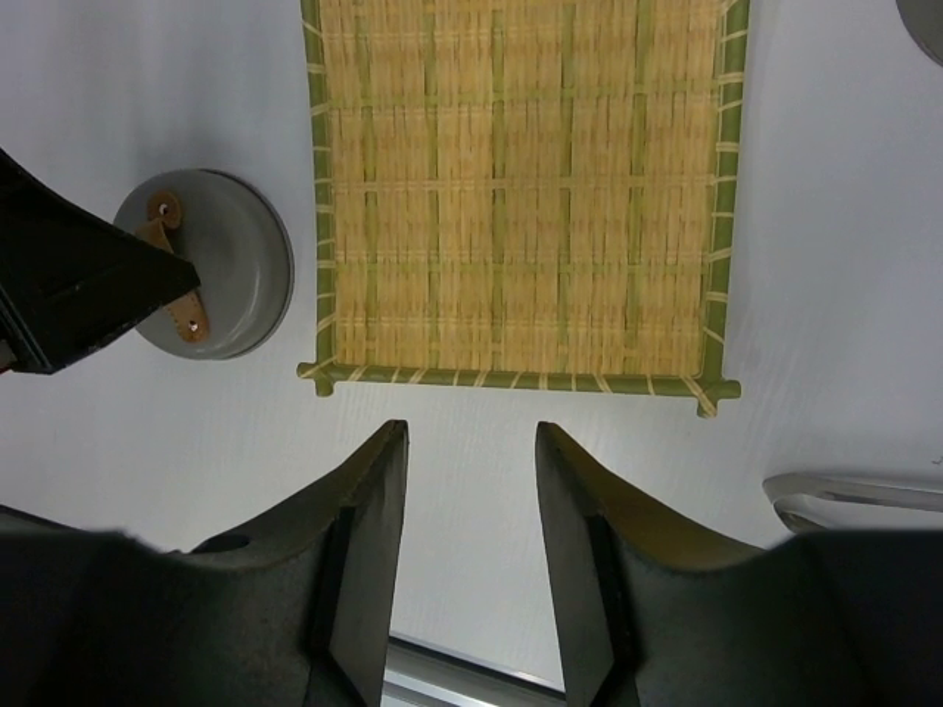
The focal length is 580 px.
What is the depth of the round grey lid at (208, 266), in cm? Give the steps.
Physical size ~ 10.4 cm
Opposite edges: (188, 169), (228, 357)
Size in the image = sqrt((228 - 188)**2 + (357 - 169)**2) = 192 px
Distance from the camera = focal length * physical size / size in the image = 580 * 10.4 / 192 = 31.4 cm
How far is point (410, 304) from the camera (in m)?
0.311
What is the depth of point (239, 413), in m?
0.352
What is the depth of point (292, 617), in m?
0.055
